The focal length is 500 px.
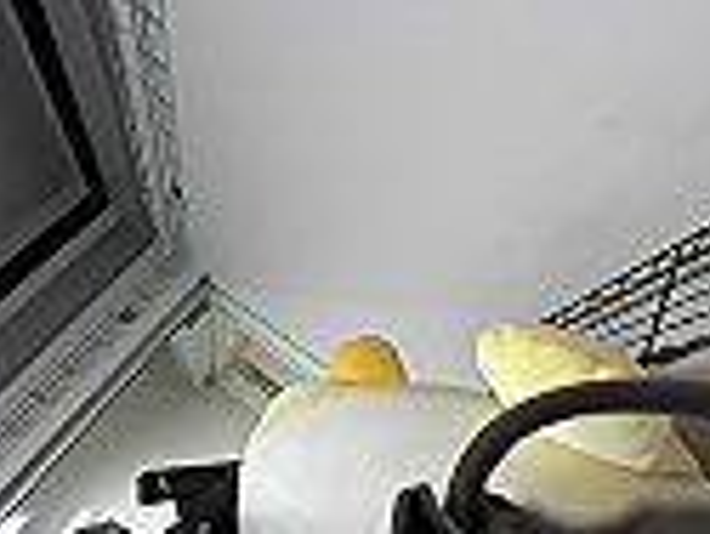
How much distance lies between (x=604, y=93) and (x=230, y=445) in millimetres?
2735

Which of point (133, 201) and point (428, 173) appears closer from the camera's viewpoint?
point (428, 173)

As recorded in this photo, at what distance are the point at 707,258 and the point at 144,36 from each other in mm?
885

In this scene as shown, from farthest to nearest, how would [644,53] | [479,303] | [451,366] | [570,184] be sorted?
1. [451,366]
2. [479,303]
3. [570,184]
4. [644,53]

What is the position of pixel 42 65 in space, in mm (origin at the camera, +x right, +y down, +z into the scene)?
(-768, -497, 1238)

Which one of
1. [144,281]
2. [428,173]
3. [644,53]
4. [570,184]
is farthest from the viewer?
[144,281]

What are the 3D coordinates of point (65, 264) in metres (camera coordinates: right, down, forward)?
(-0.833, -0.008, 1.445)

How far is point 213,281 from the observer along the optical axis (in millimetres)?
1581

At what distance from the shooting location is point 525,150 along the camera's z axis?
1.875 feet

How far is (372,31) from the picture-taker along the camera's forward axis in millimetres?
572

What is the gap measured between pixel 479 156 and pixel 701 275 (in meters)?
0.295

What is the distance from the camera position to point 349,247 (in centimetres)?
97.7

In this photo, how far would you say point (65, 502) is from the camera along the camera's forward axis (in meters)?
2.460

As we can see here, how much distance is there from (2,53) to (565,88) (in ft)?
4.037

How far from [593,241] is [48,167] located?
1450 mm

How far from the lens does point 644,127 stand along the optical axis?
0.468 metres

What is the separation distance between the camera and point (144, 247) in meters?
1.529

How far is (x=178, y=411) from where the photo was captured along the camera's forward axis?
2744 millimetres

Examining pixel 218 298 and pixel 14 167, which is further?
pixel 218 298

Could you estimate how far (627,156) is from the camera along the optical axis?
50.1cm

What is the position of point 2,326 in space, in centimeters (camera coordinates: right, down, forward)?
(-94.3, 16.0, 134.6)

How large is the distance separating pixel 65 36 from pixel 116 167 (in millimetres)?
363

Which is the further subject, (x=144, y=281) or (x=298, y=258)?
(x=144, y=281)
